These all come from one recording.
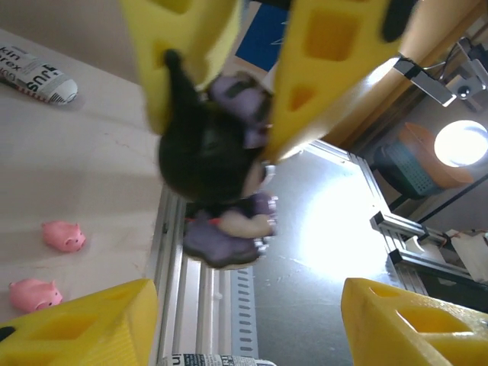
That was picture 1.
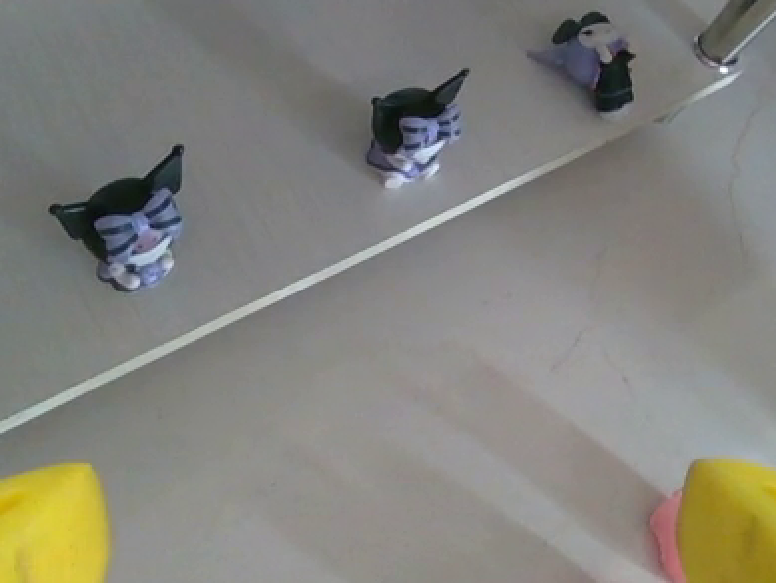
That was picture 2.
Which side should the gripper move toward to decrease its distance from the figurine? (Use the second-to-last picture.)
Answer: left
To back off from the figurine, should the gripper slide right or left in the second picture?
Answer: right
